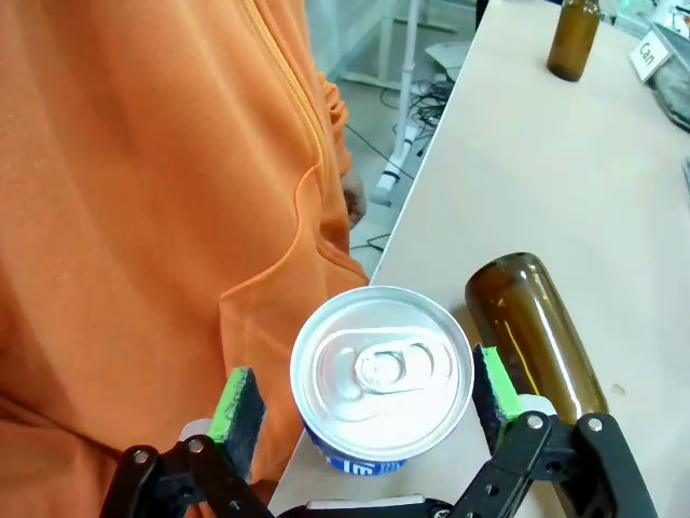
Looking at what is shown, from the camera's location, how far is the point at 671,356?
222 mm

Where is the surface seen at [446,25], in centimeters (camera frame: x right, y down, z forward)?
(74.3, -174.8, 242.2)

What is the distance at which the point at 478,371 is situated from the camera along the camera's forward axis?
12.8 centimetres

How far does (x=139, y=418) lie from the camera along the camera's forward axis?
15.0 cm

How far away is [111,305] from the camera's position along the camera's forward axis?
0.434 ft

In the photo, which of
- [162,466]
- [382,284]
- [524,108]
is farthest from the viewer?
[524,108]

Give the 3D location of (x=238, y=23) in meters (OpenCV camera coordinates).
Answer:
(-0.046, -0.105, 0.143)

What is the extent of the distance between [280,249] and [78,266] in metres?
0.097

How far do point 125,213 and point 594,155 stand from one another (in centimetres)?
41.5

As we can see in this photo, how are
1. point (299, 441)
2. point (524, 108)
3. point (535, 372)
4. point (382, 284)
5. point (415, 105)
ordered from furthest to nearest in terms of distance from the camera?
point (415, 105), point (524, 108), point (382, 284), point (299, 441), point (535, 372)

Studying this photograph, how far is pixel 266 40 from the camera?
0.165 metres

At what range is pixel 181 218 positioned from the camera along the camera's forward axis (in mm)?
148

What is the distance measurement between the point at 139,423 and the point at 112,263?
0.075 m

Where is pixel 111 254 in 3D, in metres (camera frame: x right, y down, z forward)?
(-0.088, -0.004, 0.129)

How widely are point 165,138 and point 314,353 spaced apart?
0.308ft

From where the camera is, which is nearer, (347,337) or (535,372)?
(347,337)

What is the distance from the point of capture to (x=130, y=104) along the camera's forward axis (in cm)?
11.4

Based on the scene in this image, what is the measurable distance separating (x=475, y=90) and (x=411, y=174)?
1174mm

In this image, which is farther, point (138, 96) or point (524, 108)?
point (524, 108)

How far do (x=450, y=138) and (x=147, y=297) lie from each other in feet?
1.004

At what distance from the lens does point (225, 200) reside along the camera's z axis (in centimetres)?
15.7

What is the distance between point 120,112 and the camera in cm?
11.4

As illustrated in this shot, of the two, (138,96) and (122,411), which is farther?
(122,411)
